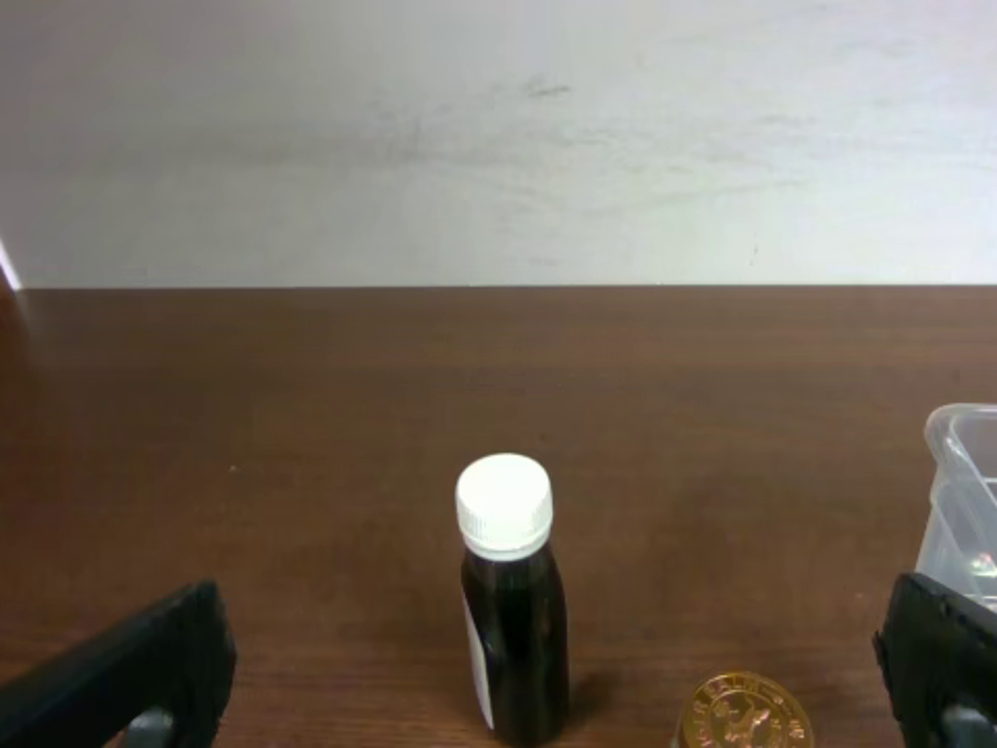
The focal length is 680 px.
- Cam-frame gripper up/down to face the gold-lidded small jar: down
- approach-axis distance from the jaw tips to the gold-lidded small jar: 68 mm
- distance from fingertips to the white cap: 109 mm
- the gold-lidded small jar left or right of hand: right
